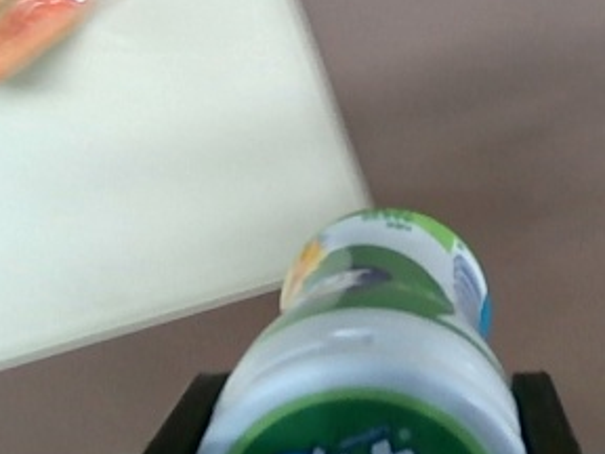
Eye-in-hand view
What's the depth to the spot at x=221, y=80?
approximately 522 mm
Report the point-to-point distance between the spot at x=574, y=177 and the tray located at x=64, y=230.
approximately 344 mm
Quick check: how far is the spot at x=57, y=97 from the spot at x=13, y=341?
approximately 185 mm
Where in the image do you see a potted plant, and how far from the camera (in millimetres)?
potted plant not found
